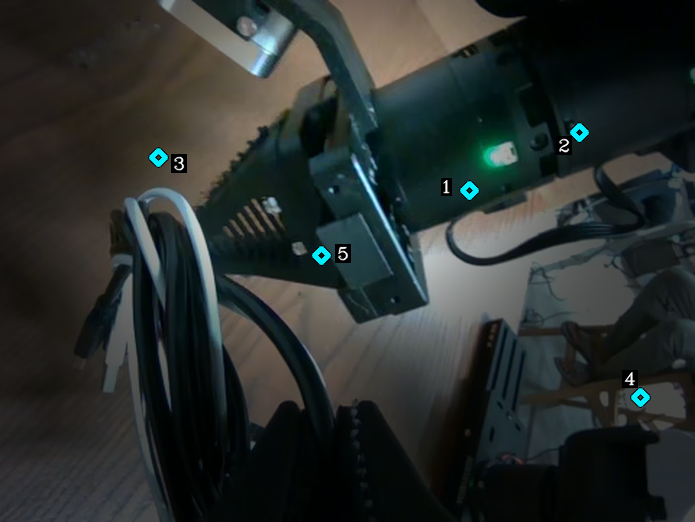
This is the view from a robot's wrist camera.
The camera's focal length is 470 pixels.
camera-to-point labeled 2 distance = 14.9 cm.
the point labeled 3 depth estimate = 31.2 cm.
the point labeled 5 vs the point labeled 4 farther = The point labeled 4.
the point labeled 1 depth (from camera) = 16.1 cm.
